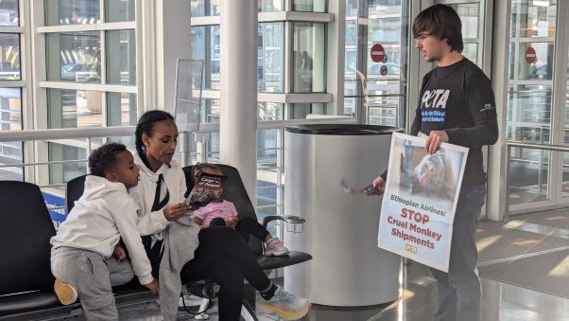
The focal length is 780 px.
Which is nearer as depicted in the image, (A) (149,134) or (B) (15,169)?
(A) (149,134)

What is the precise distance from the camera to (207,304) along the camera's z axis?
429 centimetres

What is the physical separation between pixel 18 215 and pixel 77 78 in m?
5.01

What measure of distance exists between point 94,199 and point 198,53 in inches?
141

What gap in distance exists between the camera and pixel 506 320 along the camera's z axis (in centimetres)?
436

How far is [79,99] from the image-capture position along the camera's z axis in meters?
8.01

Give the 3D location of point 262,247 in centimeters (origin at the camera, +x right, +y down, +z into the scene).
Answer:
(-11, 44, 401)

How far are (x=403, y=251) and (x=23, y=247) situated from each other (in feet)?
5.49

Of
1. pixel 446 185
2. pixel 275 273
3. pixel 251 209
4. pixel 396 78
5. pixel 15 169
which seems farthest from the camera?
pixel 15 169

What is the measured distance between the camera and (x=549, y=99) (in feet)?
23.8

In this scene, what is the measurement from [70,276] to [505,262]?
366 cm

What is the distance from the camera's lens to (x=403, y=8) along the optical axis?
672 centimetres

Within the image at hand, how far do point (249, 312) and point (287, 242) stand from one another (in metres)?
0.91

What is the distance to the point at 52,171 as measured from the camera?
29.4ft

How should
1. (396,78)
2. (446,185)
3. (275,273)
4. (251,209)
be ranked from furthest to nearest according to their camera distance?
(396,78)
(275,273)
(251,209)
(446,185)

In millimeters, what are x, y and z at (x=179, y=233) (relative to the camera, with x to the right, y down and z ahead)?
(-472, 326, 3512)

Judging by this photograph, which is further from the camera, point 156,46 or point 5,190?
point 156,46

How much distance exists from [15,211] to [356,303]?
202 cm

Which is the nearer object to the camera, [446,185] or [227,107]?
[446,185]

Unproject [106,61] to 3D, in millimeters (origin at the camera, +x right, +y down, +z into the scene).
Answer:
(-1676, -933, 7375)

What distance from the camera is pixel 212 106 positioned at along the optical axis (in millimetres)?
6547

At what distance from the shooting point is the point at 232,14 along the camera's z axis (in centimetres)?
442

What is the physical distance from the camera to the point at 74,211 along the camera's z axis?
332cm
